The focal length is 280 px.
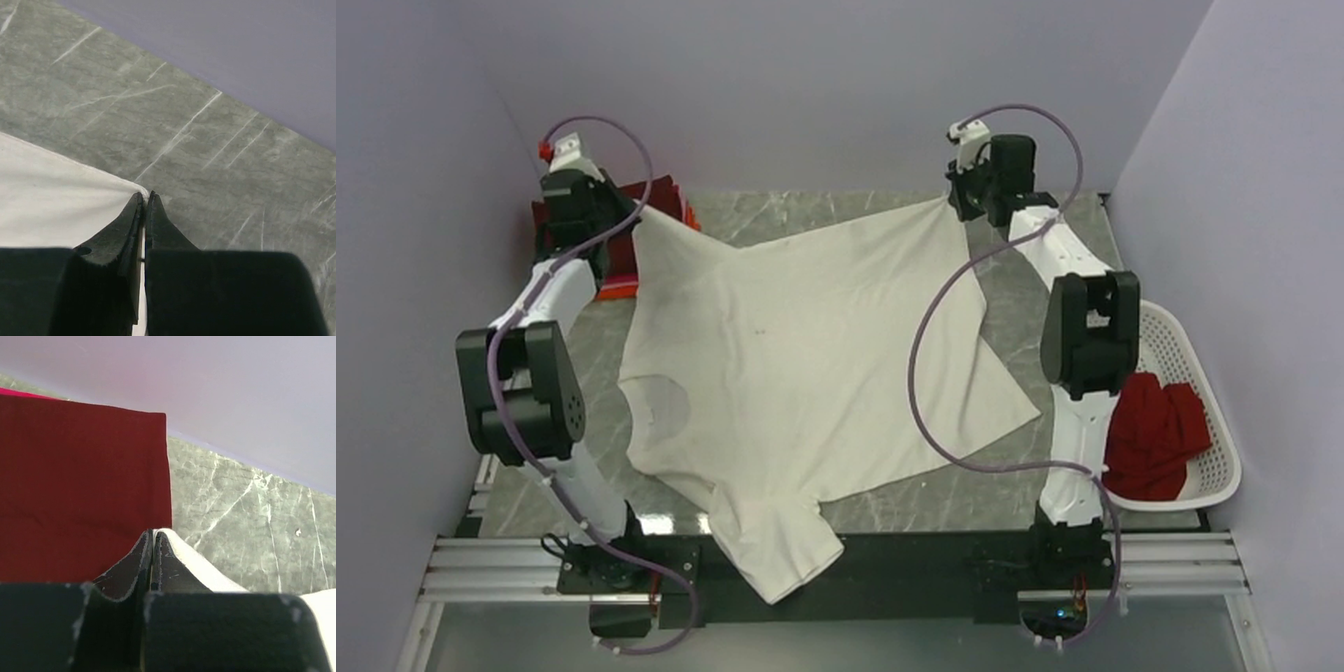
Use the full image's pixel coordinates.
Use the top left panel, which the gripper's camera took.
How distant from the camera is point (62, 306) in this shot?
0.032 metres

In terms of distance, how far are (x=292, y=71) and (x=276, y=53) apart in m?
0.028

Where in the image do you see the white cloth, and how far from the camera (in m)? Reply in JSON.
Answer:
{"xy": [10, 182], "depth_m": 0.250}

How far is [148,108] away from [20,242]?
0.182 m

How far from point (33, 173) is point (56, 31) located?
15.4 cm

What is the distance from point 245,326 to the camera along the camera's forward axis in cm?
2.9

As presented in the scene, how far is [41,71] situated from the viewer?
278 mm

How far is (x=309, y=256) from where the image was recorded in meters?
0.291

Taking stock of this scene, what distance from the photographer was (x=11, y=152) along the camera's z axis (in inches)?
10.12

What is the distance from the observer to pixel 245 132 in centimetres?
30.0

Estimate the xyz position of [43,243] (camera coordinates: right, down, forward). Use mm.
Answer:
(-118, 71, 255)

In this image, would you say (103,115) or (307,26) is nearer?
(103,115)

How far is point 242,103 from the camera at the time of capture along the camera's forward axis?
305 millimetres

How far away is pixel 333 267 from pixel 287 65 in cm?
22.5

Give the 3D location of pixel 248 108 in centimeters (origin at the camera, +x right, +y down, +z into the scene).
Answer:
(8.7, -6.5, 30.5)

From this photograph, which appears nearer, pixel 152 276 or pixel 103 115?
pixel 152 276

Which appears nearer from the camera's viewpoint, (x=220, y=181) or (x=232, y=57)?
(x=220, y=181)

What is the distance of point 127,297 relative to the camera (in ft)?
0.211
